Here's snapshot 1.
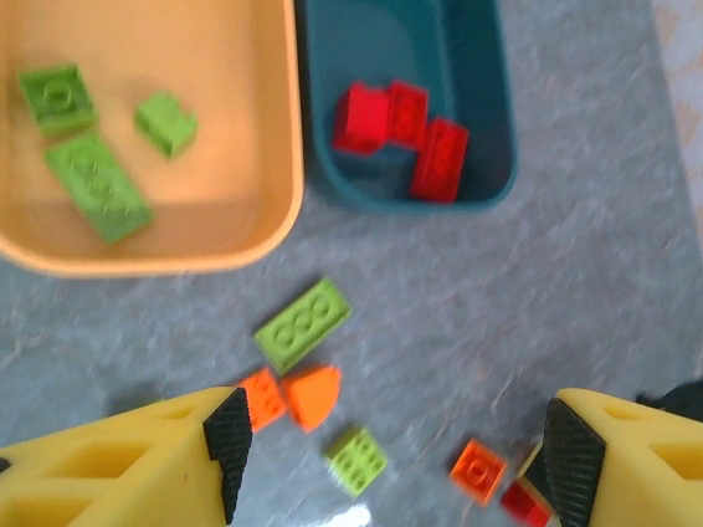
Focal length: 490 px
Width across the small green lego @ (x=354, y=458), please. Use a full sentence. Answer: In reality, the small green lego @ (x=354, y=458) is 3.5cm wide.
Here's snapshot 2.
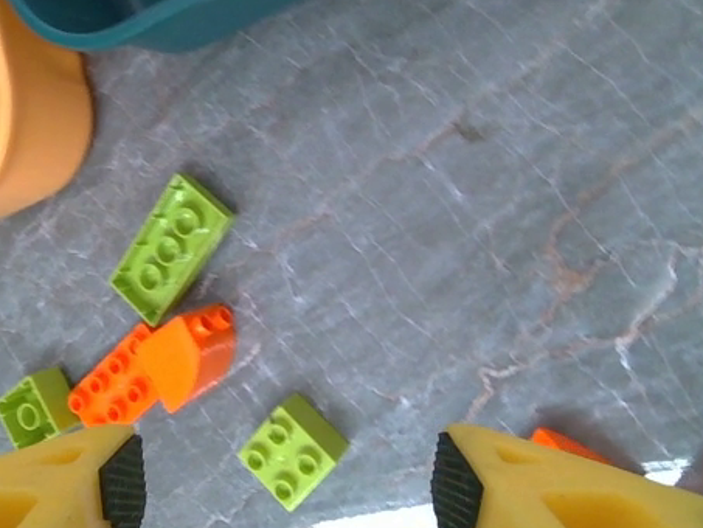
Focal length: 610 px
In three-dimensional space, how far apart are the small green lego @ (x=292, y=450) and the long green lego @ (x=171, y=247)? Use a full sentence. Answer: From the small green lego @ (x=292, y=450) to the long green lego @ (x=171, y=247) it is 10.2cm.
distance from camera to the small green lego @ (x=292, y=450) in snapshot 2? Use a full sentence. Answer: The distance from the camera to the small green lego @ (x=292, y=450) in snapshot 2 comes out to 24.2cm.
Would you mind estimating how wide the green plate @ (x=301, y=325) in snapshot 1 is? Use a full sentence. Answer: Side to side, the width of the green plate @ (x=301, y=325) in snapshot 1 is about 3.3cm.
